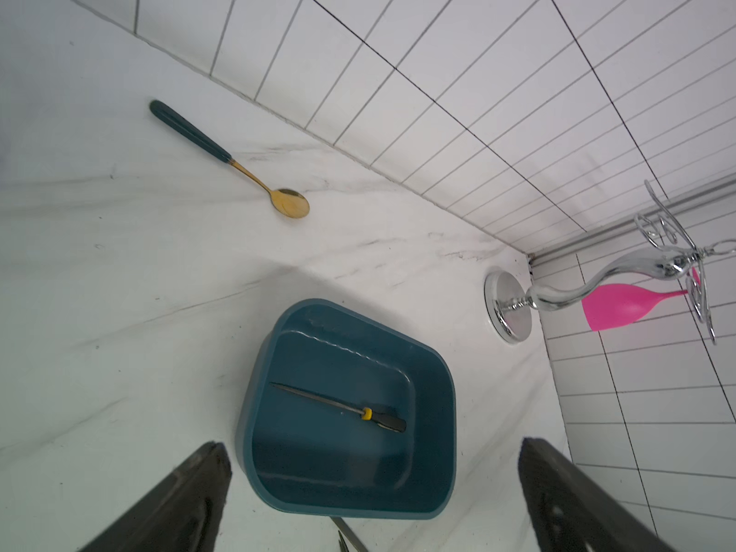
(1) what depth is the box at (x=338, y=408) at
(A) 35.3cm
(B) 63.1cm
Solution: (A)
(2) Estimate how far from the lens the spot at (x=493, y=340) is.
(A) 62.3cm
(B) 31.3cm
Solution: (A)
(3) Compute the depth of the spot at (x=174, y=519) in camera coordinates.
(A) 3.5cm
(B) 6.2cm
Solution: (B)
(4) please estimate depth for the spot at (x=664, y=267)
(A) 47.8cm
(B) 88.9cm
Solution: (A)
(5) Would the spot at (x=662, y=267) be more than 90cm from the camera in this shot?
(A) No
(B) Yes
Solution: (A)
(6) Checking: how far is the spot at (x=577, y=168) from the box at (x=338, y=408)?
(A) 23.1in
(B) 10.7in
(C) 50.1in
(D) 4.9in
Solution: (A)
